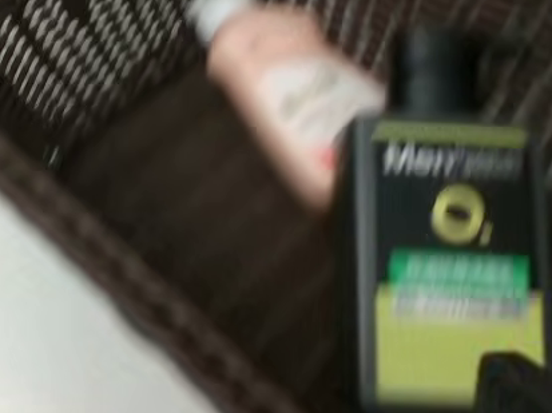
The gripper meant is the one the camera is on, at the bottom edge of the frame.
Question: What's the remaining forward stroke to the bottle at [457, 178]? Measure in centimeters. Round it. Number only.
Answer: 15

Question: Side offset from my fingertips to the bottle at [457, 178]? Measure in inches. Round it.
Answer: right by 4

